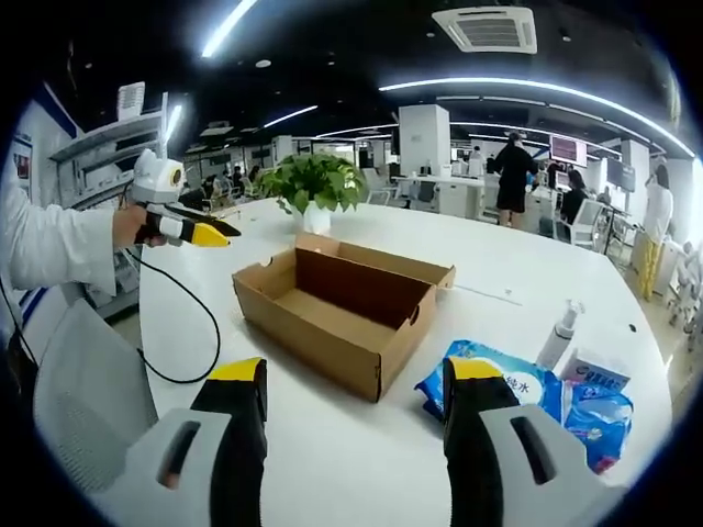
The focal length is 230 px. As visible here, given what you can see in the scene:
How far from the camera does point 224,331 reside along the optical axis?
35.6 centimetres

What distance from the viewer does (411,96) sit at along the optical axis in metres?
4.160

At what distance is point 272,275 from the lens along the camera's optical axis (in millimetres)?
427

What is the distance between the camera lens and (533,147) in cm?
413.8

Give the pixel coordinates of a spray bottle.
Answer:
(558, 335)

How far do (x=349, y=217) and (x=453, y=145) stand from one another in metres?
5.991

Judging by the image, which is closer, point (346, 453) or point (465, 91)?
point (346, 453)

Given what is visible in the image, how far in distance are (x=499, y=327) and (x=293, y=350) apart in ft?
1.093

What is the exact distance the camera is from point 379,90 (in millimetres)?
3806

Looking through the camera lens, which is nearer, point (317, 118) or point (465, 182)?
point (465, 182)

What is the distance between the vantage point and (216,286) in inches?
19.85

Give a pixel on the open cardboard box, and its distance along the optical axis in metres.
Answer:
[341, 314], 0.398 metres

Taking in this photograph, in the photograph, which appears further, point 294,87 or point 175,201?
point 294,87

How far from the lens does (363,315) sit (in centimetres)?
39.2

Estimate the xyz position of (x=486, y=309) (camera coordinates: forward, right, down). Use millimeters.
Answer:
(378, 249, 92)

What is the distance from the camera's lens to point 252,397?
0.071m

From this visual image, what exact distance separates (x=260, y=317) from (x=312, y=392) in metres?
0.144

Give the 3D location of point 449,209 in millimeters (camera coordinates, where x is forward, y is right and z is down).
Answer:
(2970, 1340, -708)

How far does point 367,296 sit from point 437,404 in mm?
224
